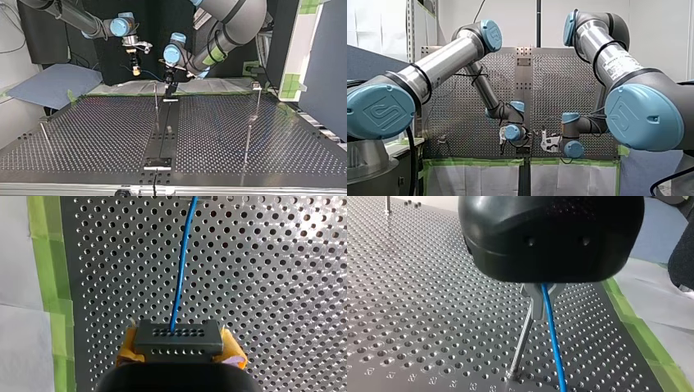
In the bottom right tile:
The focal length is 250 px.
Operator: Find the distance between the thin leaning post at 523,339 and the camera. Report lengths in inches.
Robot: Around 9.9 inches.
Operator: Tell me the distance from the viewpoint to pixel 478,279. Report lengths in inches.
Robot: Around 17.8 inches.
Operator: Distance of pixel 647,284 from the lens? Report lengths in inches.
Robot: Around 26.7 inches.
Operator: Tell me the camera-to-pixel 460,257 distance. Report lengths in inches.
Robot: Around 20.1 inches.
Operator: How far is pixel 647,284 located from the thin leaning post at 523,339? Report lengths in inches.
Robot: Around 21.7 inches.
